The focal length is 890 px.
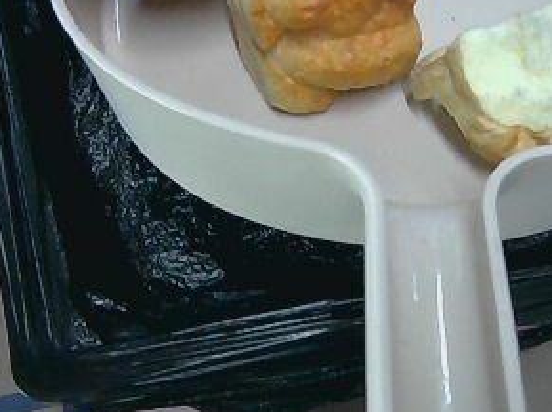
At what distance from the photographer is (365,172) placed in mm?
182

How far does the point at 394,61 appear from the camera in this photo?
0.792 feet

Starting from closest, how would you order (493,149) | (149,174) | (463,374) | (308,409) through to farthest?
(463,374) < (493,149) < (149,174) < (308,409)

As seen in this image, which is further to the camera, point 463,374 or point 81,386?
point 81,386

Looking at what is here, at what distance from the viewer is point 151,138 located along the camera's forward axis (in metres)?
0.215

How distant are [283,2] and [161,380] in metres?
0.145

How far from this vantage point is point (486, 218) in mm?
172

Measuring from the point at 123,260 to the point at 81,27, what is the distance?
95 mm

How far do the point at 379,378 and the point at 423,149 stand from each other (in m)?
0.104

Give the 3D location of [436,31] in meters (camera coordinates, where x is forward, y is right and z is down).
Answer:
(0.265, 0.048, -0.053)

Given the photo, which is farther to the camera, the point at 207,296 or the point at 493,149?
the point at 207,296

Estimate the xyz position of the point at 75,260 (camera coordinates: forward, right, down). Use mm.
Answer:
(302, -65, 18)

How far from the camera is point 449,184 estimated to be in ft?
0.769

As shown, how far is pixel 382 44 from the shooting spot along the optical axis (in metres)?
0.238

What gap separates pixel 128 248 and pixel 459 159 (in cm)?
12.3

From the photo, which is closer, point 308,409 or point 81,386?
point 81,386

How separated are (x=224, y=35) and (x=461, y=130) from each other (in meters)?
0.076

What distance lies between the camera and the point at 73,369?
293 millimetres

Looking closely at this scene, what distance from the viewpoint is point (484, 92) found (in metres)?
0.227

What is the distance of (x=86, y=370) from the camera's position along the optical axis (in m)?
0.295

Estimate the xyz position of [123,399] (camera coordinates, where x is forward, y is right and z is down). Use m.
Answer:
(0.323, -0.054, 0.069)

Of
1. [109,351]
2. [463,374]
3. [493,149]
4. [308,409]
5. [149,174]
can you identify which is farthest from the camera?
[308,409]

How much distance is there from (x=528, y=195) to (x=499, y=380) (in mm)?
59
